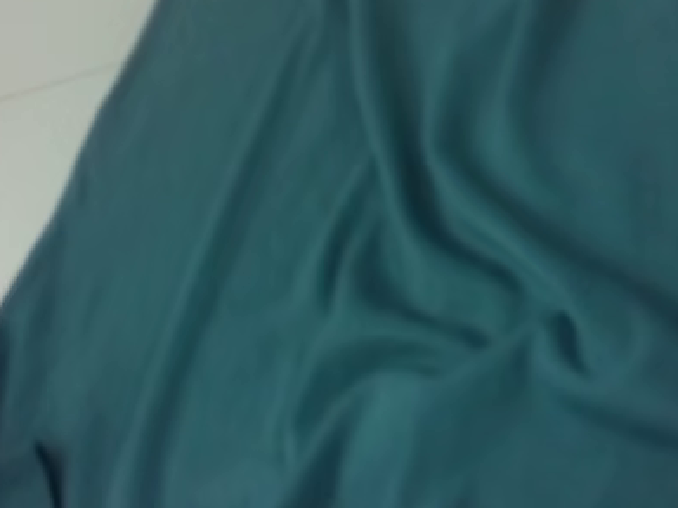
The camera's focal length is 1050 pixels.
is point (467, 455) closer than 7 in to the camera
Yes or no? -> no
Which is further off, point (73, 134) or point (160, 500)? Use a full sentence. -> Of point (73, 134) and point (160, 500), the one with the larger depth is point (73, 134).
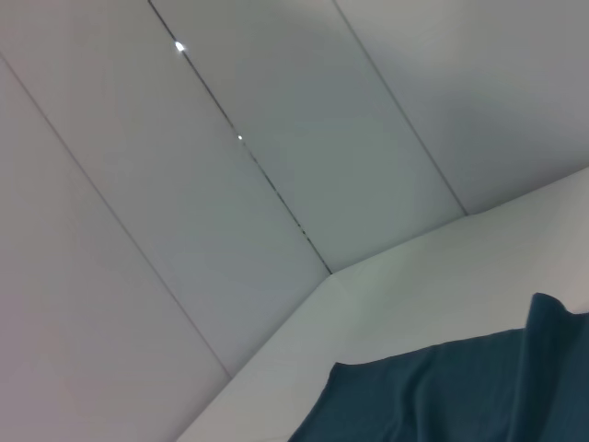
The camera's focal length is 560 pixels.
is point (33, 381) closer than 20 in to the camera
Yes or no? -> no
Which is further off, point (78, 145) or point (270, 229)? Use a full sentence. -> Of point (78, 145) and point (270, 229), the one with the larger depth is point (270, 229).
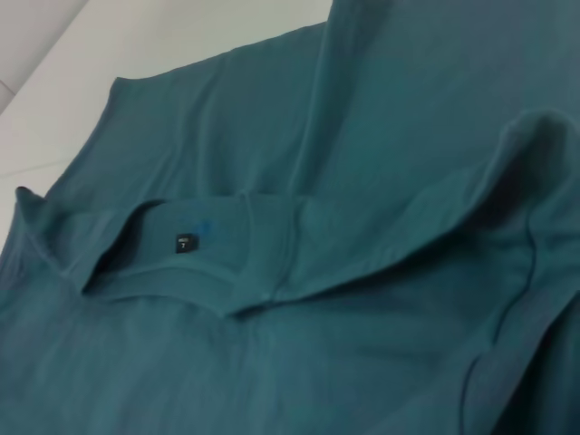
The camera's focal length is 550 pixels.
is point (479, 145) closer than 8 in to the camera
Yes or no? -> no
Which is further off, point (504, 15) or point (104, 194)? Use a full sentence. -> Of point (504, 15) and point (104, 194), the one with the larger depth is point (104, 194).
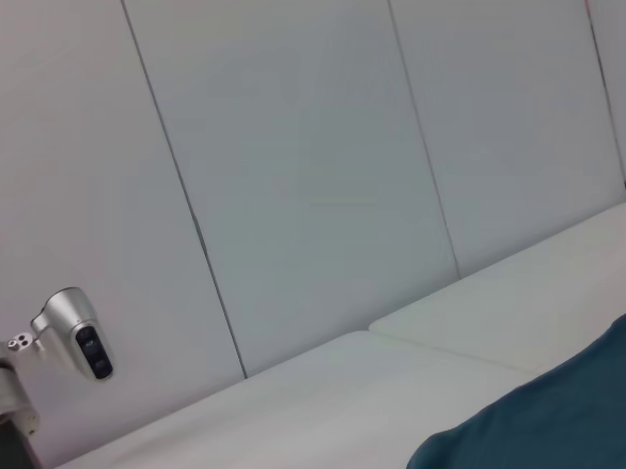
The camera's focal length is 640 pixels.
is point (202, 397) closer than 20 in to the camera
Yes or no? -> no
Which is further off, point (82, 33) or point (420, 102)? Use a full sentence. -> Of point (82, 33) and point (420, 102), the one with the larger depth is point (420, 102).
